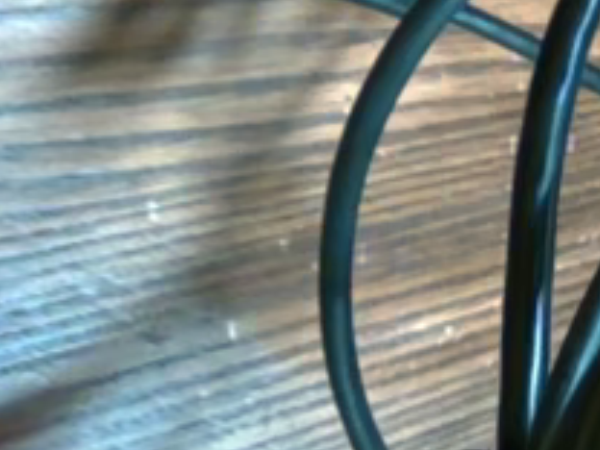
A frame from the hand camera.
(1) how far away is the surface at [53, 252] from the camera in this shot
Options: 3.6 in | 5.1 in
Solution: 5.1 in
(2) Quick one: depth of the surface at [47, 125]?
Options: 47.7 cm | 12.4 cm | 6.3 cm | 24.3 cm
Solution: 12.4 cm
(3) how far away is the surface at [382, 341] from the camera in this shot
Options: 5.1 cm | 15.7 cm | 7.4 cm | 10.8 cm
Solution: 15.7 cm
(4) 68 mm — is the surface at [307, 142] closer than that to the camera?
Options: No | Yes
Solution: No
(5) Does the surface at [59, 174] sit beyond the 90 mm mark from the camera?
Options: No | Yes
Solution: Yes
